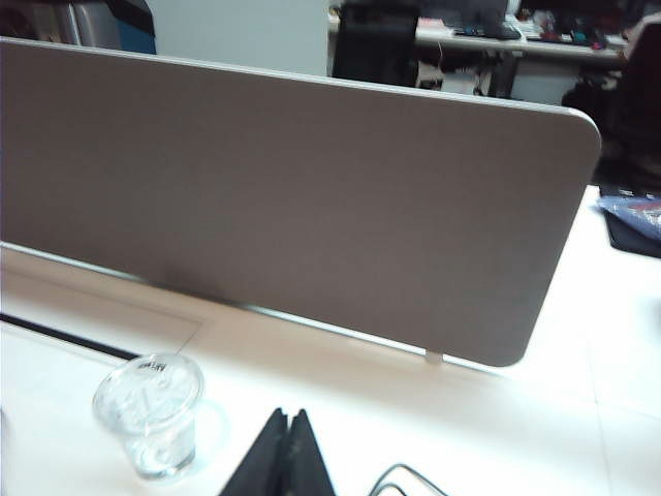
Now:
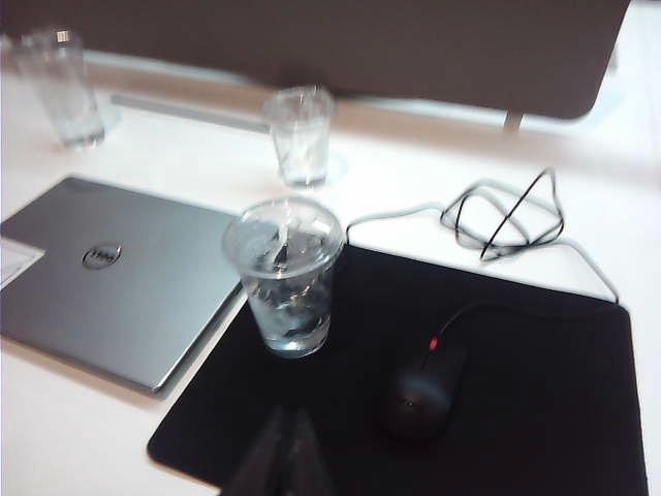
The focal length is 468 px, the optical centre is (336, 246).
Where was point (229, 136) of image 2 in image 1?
[85, 372]
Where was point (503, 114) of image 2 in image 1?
[421, 349]
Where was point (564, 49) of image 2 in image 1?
[486, 297]
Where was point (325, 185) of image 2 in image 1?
[193, 469]
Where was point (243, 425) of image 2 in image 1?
out of view
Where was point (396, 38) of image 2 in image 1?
[298, 261]
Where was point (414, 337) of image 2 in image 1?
out of view
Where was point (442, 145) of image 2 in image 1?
[352, 391]
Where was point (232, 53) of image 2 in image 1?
[110, 249]
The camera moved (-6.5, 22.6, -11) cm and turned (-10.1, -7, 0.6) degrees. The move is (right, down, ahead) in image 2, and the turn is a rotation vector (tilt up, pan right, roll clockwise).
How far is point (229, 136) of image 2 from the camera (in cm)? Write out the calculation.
Match in image 1: (85, 372)
Lens distortion: small
Without the rotation = (85, 372) rotated by (10.1, 7, -0.6) degrees = (161, 284)
Disparity in y = 284 − 136 = 148 px
Pixels from centre = 284 − 246 = 38 px
Depth = (focal length × move down − pixels from centre × move ahead) ÷ disparity = (468 × 22.6 − 38 × (-11)) ÷ 148 = (10576.8 − (-418)) ÷ 148 = 10994.8 ÷ 148 = 74.3 cm
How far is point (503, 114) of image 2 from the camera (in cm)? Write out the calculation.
Match in image 1: (421, 349)
Lens distortion: small
Without the rotation = (421, 349) rotated by (10.1, 7, -0.6) degrees = (480, 265)
Disparity in y = 265 − 114 = 151 px
Pixels from centre = 265 − 246 = 19 px
Depth = (focal length × move down − pixels from centre × move ahead) ÷ disparity = (468 × 22.6 − 19 × (-11)) ÷ 151 = (10576.8 − (-209)) ÷ 151 = 10785.8 ÷ 151 = 71.4 cm
